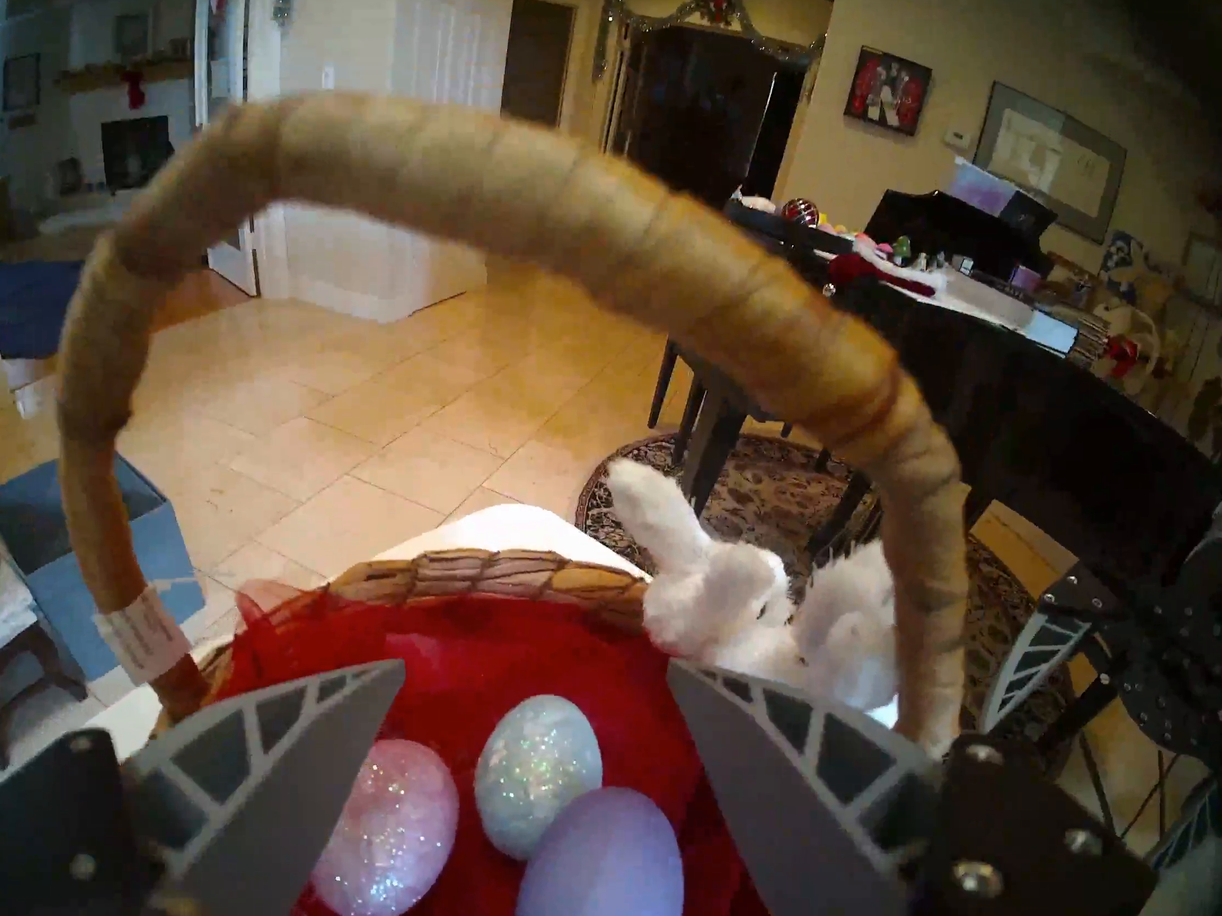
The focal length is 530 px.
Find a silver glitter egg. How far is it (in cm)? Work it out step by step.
Pixel: (538, 774)
Opposite edges: (482, 822), (586, 717)
Size in the image = √((586 − 482)² + (822 − 717)²) = 148 px
Physical size ≈ 4.4 cm
Distance = focal length × physical size ÷ size in the image = 530 × 4.4 ÷ 148 = 15.8 cm
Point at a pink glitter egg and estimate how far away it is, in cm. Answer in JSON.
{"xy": [390, 828], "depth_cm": 13.1}
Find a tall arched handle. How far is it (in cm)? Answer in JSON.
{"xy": [520, 171], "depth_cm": 5.3}
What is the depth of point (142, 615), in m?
0.135
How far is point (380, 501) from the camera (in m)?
1.706
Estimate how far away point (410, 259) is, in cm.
282.9
